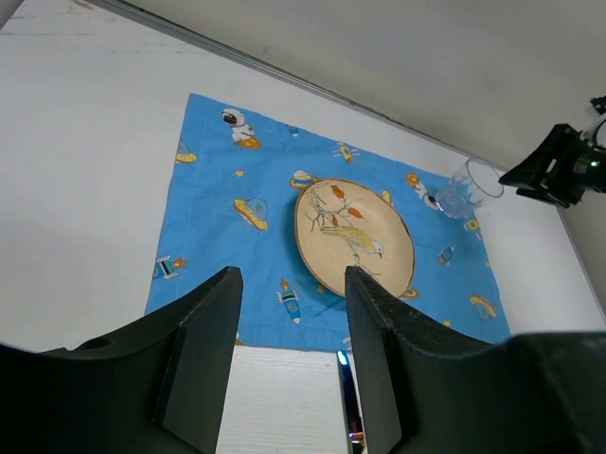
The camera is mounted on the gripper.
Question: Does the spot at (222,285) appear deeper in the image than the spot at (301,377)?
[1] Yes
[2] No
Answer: [2] No

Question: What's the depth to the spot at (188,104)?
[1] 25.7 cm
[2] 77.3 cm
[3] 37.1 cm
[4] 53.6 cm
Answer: [4] 53.6 cm

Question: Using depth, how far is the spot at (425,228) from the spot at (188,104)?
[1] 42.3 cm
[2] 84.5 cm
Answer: [1] 42.3 cm

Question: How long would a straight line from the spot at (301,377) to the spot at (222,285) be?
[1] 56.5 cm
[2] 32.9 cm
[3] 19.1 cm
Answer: [2] 32.9 cm

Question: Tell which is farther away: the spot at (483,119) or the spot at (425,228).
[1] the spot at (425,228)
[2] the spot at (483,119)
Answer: [2] the spot at (483,119)

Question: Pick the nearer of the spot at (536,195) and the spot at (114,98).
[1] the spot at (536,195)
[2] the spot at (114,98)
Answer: [2] the spot at (114,98)

